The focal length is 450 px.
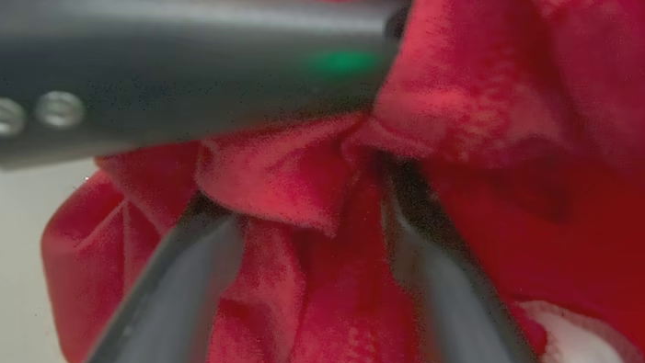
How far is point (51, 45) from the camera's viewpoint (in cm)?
4.9

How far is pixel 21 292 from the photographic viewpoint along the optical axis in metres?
0.651

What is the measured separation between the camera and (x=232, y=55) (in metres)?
0.055

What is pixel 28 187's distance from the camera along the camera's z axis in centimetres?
80.1

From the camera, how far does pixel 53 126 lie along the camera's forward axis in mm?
55

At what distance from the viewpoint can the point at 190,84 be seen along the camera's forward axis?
0.055 meters

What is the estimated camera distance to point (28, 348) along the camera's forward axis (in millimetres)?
597
